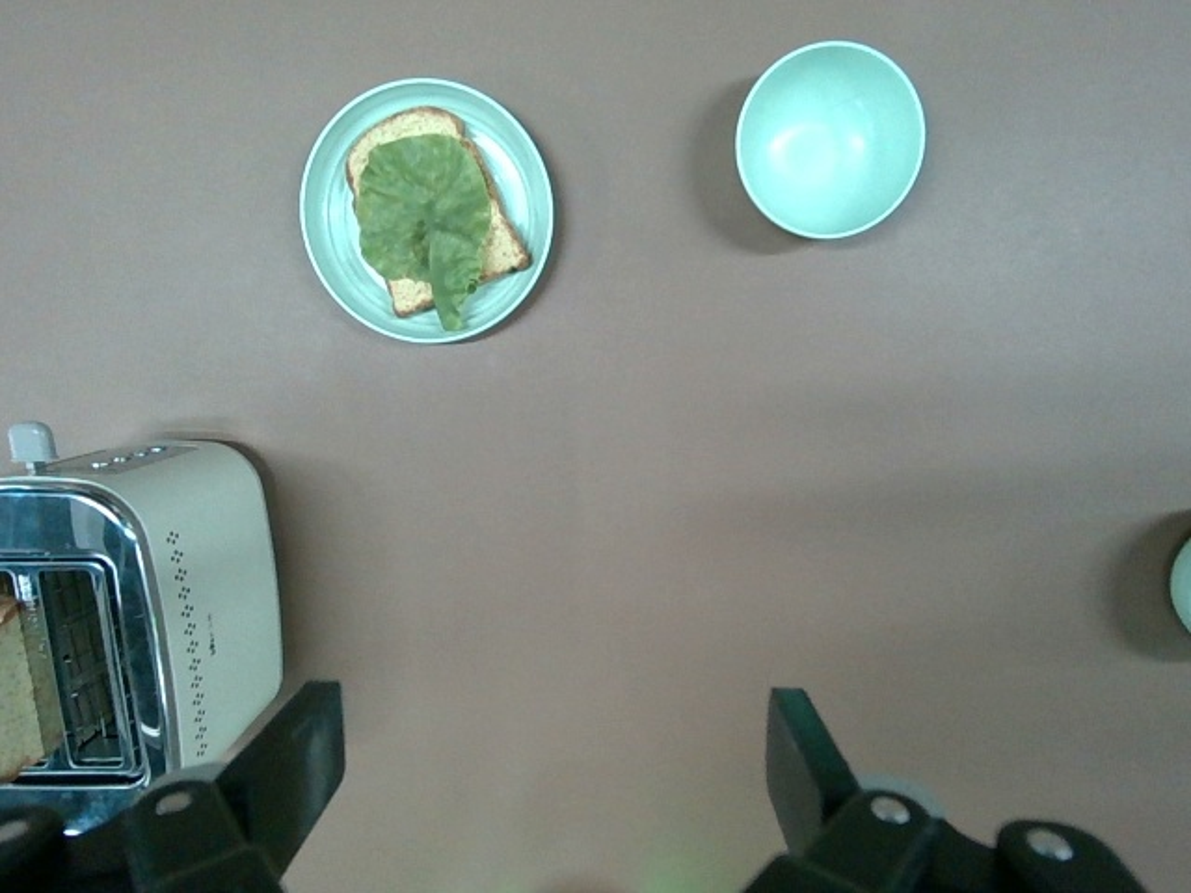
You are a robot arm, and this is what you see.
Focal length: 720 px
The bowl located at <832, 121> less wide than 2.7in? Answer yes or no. No.
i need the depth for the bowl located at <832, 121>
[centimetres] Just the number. 55.0
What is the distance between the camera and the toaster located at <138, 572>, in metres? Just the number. 0.455
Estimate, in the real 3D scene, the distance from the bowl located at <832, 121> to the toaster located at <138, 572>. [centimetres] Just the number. 58.4
